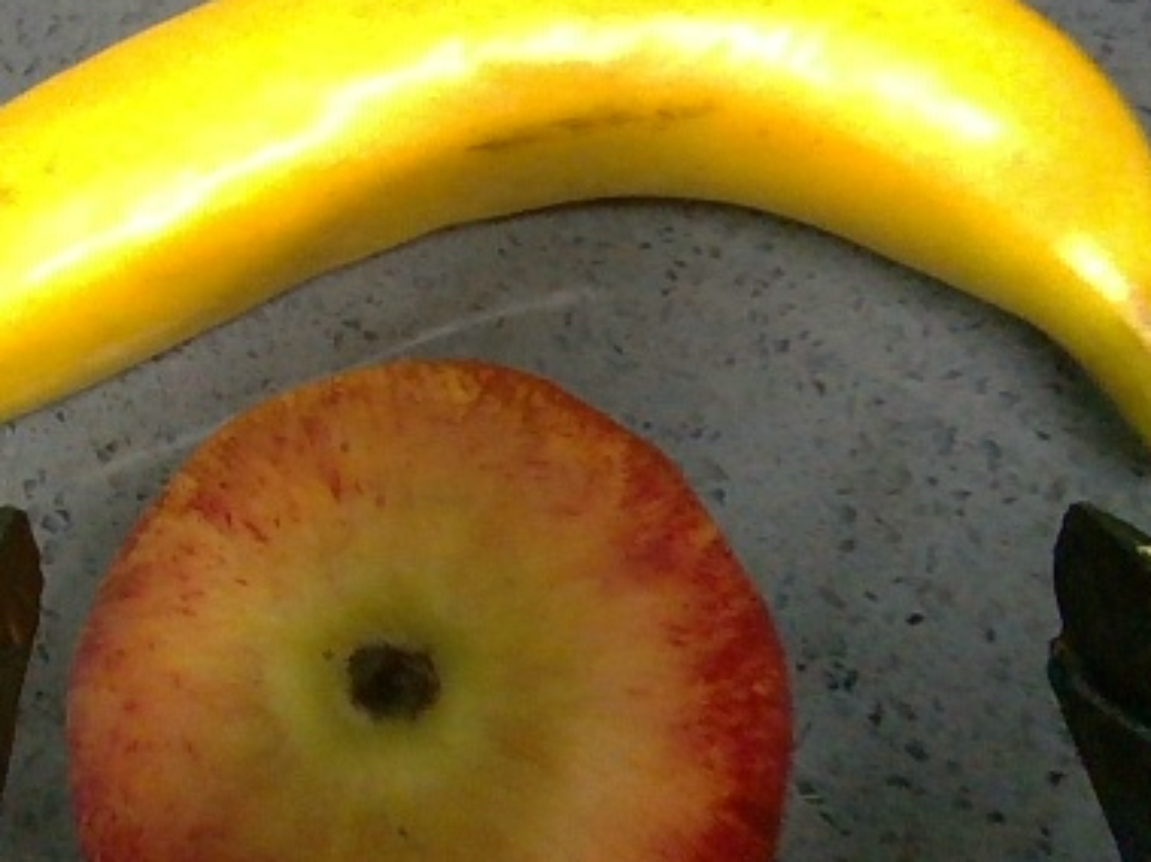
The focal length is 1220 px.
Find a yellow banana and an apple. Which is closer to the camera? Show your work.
Yellow banana: pixel (797, 65), depth ≈ 14.6 cm
Apple: pixel (426, 696), depth ≈ 9.4 cm
Comparison: 9.4 < 14.6
Closer to the camera: apple
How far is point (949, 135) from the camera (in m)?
0.14
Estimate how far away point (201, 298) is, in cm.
15.7
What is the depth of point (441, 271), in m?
0.18
